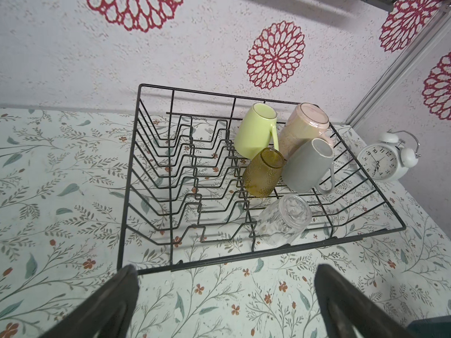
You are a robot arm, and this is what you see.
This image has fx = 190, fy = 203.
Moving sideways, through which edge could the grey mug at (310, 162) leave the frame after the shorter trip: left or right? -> right
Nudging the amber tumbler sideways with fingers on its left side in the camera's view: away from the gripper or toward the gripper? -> away from the gripper
